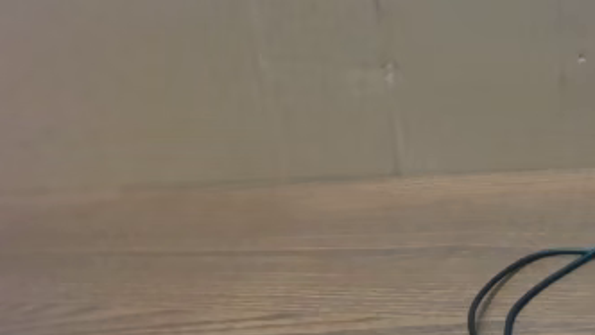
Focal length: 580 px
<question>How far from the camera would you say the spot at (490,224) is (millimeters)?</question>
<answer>507</answer>
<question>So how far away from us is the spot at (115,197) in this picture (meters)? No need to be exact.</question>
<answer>0.78</answer>
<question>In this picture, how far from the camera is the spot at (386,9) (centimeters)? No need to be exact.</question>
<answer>59</answer>
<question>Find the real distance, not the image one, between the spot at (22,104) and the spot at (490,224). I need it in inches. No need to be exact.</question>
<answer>25</answer>
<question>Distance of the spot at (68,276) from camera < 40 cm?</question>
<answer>no</answer>
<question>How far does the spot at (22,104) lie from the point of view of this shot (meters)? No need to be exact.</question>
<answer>0.83</answer>
